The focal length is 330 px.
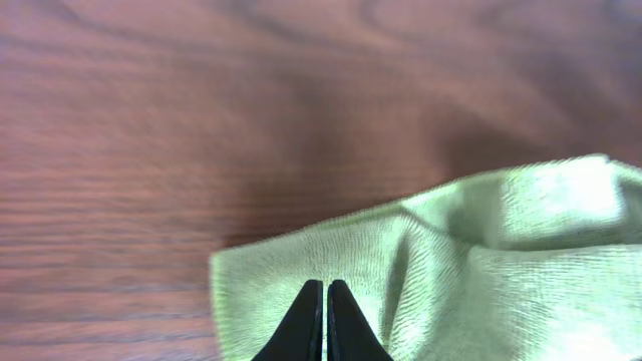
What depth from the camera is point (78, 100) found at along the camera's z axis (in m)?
0.18

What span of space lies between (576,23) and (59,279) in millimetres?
416

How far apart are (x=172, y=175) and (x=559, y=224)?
195mm

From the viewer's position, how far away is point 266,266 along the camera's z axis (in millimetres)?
171

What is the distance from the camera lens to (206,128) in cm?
18.9

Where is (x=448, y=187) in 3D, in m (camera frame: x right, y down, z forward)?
(0.078, 0.004, 0.204)

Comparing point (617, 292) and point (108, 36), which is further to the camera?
point (108, 36)

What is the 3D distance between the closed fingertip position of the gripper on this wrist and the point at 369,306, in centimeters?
9.0

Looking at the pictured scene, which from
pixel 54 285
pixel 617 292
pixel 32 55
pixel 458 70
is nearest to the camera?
pixel 617 292

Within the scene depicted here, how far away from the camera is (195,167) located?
0.595 ft

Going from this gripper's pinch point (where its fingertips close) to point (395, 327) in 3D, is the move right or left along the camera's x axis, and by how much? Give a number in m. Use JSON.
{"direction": "right", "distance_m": 0.040}

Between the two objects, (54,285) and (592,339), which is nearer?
(592,339)

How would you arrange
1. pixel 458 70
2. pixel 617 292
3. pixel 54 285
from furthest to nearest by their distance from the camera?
pixel 458 70 > pixel 54 285 > pixel 617 292

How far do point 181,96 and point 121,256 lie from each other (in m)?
0.09

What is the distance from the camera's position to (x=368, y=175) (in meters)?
0.20

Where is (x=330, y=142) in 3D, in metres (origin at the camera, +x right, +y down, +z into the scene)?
(0.004, -0.024, 0.203)

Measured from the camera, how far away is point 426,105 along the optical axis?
8.88 inches

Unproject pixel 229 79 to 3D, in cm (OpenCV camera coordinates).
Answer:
(-5.9, -6.3, 20.1)

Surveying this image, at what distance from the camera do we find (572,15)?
287 mm

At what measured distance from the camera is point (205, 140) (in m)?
0.19

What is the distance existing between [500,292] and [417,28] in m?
0.19

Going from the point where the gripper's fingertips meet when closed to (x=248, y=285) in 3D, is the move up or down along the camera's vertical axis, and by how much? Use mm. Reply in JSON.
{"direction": "down", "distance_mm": 20}

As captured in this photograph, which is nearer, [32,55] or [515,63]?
[32,55]

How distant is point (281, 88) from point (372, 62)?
69 millimetres

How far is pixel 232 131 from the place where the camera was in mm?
192

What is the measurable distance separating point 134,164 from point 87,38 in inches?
3.36

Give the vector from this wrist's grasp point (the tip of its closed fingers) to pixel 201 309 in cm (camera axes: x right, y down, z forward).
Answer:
(-6.0, 3.0, 6.6)
